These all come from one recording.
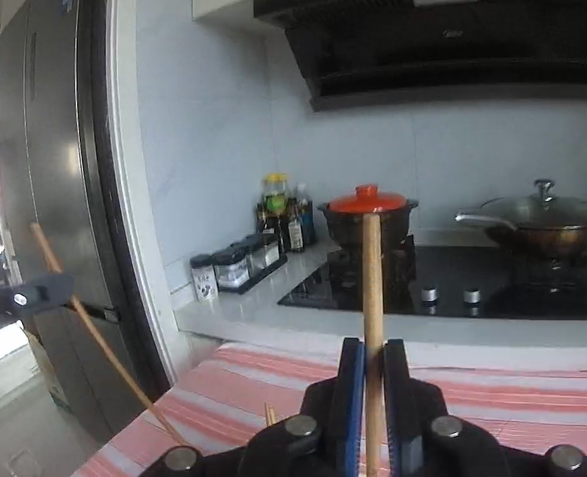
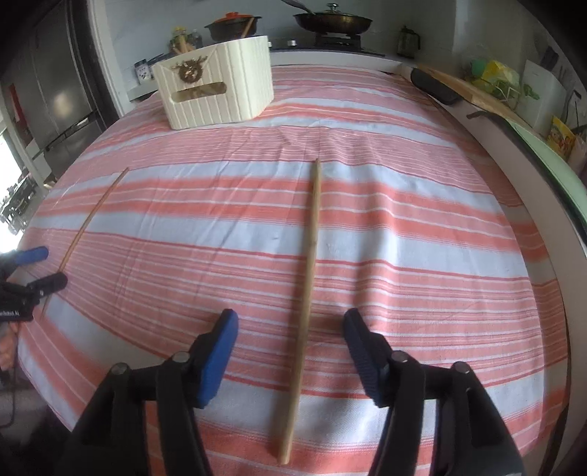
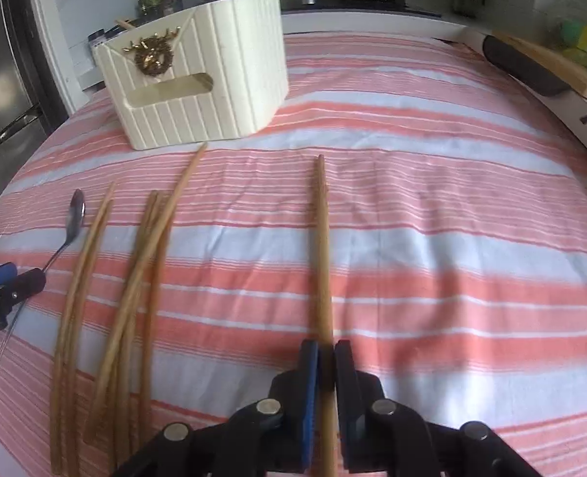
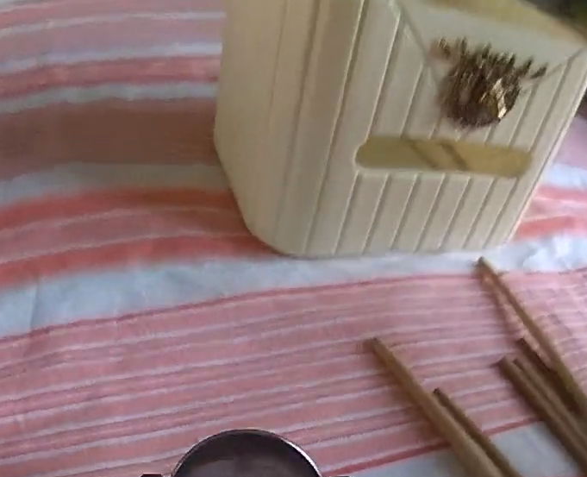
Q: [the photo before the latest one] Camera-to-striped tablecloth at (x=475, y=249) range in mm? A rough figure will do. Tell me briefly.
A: Depth: 143 millimeters.
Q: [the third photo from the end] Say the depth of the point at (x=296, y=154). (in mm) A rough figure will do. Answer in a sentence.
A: The point at (x=296, y=154) sits about 212 millimeters away.
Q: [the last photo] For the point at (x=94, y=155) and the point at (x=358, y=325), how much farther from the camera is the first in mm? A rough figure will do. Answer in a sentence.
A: The point at (x=94, y=155) is farther by 61 millimeters.
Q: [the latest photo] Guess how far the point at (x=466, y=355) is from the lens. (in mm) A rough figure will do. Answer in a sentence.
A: It's 217 millimeters away.
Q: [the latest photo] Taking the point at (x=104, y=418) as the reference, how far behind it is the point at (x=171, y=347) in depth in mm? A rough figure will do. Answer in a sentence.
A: My estimate is 28 millimeters.
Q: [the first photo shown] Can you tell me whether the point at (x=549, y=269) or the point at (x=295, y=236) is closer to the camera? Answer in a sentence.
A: The point at (x=549, y=269) is closest.
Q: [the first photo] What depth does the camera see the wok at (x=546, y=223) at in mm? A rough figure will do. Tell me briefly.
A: Depth: 631 millimeters.
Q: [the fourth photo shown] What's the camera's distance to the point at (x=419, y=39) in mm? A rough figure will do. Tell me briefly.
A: Close to 183 millimeters.
